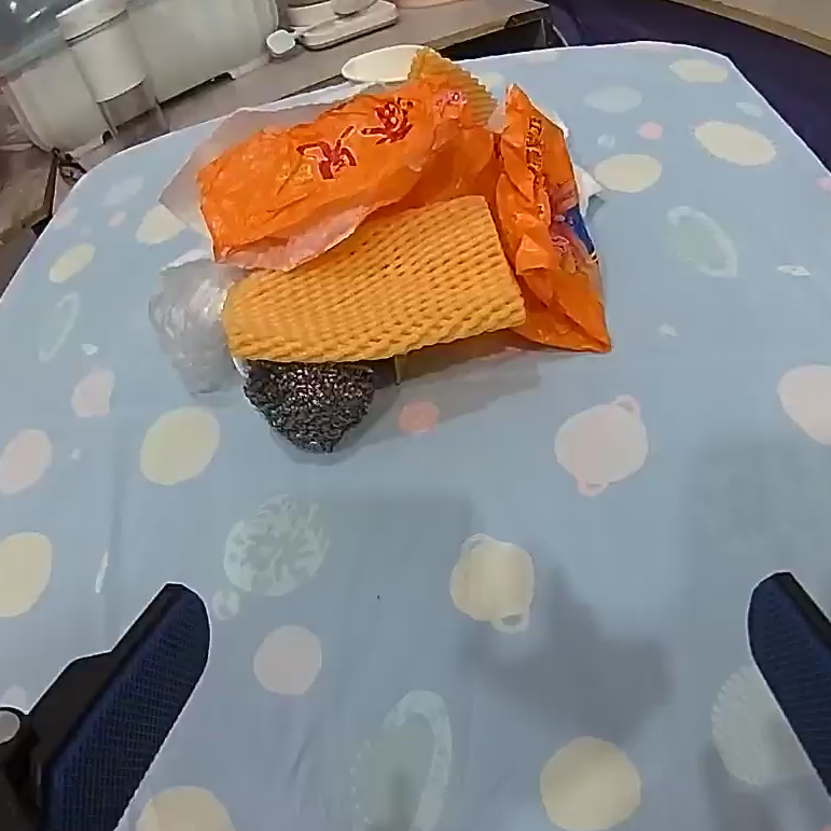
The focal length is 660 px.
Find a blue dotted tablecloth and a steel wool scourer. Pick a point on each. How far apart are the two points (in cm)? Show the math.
Blue dotted tablecloth: pixel (429, 552), depth ≈ 26.6 cm
Steel wool scourer: pixel (310, 396), depth ≈ 27.9 cm
Gap across the image ≈ 8.2 cm
Depth gap = 27.9 - 26.6 = 1.3 cm
Total distance = √(gap across the image² + depth gap²) = √(8.2² + 1.3²) = 8.3 cm
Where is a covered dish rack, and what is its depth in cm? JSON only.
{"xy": [138, 2], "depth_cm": 63.4}
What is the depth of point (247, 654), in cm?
24.5
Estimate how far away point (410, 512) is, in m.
0.280
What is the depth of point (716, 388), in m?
0.299
